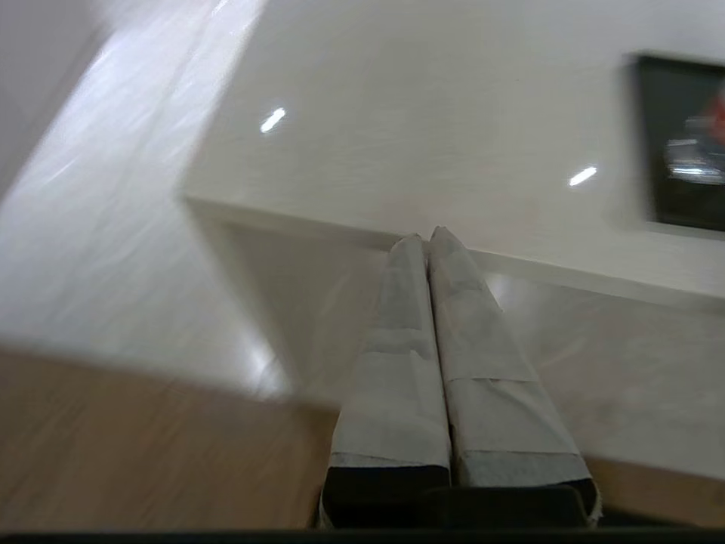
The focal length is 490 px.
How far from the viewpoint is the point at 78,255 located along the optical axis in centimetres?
122.0

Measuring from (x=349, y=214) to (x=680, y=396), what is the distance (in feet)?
3.577

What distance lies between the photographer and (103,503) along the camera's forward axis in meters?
1.039

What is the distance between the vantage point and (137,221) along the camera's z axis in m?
1.248

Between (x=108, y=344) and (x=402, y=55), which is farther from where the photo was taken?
(x=108, y=344)

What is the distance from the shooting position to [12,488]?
104.9 cm

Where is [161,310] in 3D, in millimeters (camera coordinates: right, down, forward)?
(-491, 95, 1219)

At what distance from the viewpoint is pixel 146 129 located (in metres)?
1.370

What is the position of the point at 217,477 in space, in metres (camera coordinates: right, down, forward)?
(-0.313, 0.442, 1.060)

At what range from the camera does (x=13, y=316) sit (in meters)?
1.220

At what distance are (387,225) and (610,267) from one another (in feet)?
0.728

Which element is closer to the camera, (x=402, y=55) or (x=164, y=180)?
(x=402, y=55)

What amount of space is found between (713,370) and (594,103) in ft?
3.165

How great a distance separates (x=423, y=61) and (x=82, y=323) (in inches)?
40.34

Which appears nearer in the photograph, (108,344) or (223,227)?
(223,227)

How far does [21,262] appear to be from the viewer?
1248 mm

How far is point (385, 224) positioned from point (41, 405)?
3.458 feet

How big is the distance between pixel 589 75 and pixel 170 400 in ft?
3.422

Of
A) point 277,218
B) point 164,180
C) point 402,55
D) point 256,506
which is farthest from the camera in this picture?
point 164,180

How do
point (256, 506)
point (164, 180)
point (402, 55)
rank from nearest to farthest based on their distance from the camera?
point (402, 55) → point (256, 506) → point (164, 180)

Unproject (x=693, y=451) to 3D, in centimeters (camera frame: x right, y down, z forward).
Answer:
(76.4, 41.4, 108.9)

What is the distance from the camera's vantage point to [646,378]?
3.795 feet

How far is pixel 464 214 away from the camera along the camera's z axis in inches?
19.05
